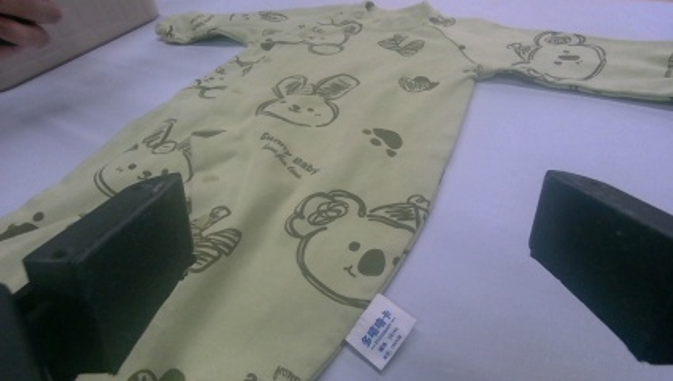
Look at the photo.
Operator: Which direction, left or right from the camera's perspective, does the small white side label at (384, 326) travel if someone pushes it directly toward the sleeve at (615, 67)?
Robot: right
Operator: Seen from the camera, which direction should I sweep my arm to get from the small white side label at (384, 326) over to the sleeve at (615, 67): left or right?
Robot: right
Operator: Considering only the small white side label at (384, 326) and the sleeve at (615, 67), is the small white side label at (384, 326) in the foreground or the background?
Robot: the foreground
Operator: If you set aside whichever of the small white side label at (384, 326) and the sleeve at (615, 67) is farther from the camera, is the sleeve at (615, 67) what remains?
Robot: no
